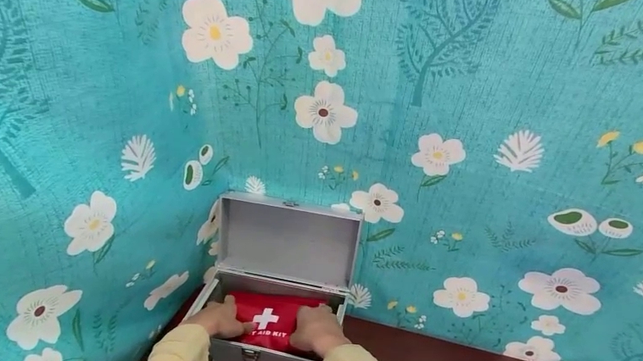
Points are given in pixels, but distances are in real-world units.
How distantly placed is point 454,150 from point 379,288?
1.119 ft

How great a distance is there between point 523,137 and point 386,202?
0.23 meters

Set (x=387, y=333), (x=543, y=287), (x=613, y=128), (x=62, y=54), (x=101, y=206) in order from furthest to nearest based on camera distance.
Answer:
(x=387, y=333) → (x=543, y=287) → (x=613, y=128) → (x=101, y=206) → (x=62, y=54)

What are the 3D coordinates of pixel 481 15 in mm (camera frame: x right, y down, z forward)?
(177, -201, 461)

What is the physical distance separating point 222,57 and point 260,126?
4.81 inches

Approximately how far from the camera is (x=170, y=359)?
45.2cm

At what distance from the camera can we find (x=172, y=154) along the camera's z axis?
54.6 centimetres

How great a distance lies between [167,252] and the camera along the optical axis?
0.58 metres

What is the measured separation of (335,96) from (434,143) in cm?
15.6

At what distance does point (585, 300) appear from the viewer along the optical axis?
0.60m

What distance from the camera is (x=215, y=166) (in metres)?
0.68

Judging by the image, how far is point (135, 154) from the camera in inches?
18.31

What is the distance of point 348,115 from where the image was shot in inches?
22.74

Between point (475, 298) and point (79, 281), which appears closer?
point (79, 281)

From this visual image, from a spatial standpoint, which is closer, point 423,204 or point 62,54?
point 62,54

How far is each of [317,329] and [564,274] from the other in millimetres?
397

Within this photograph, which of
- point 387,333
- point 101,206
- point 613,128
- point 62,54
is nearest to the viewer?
point 62,54

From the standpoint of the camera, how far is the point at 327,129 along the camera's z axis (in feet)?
1.98

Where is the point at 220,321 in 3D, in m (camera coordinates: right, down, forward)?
(-0.145, 0.223, 0.556)

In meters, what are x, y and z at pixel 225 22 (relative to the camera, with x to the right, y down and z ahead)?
(-0.123, -0.223, 0.541)

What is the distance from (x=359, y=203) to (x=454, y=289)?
0.799 ft

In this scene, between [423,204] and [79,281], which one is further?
[423,204]

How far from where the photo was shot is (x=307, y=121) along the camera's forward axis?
610 mm
